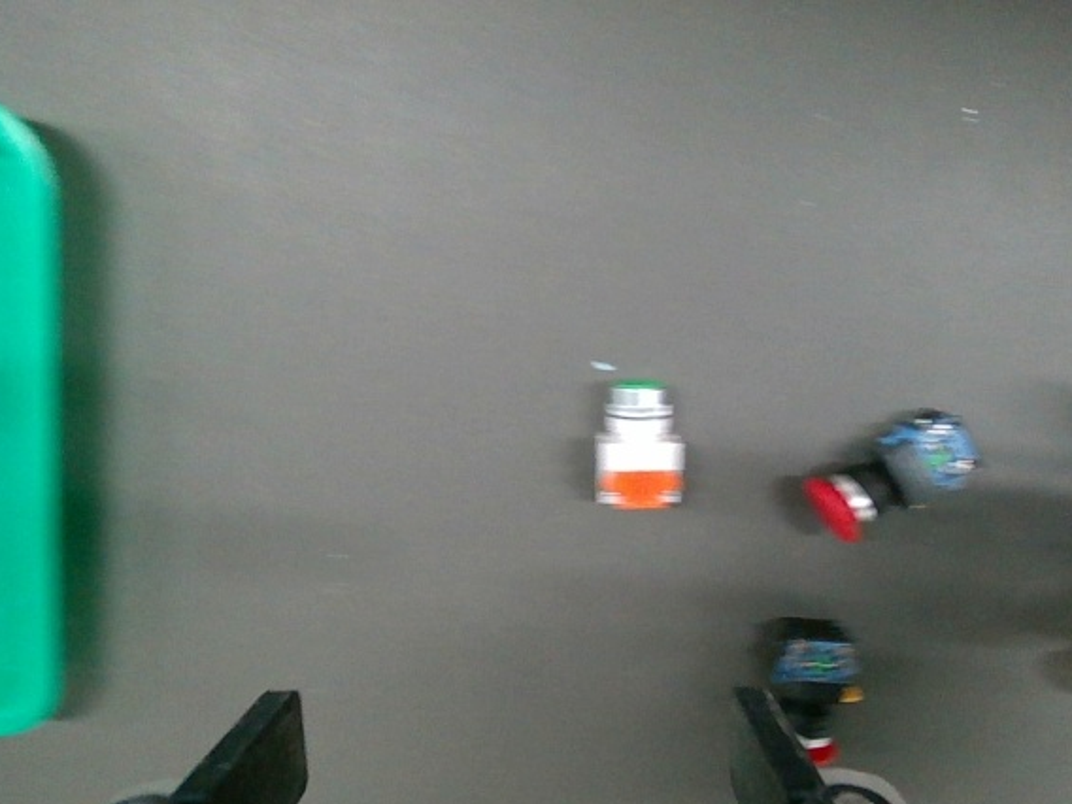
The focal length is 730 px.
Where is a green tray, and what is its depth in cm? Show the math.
Location: (8, 476)
Opposite edges: (9, 114), (9, 733)
Size in pixels = 733 − 114 = 619 px
Actual size ≈ 32.0 cm
Distance = focal length × actual size / size in pixels = 730 × 32.0 / 619 = 37.7 cm
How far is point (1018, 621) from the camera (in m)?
0.42
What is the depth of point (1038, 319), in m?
0.37
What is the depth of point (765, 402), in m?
0.39
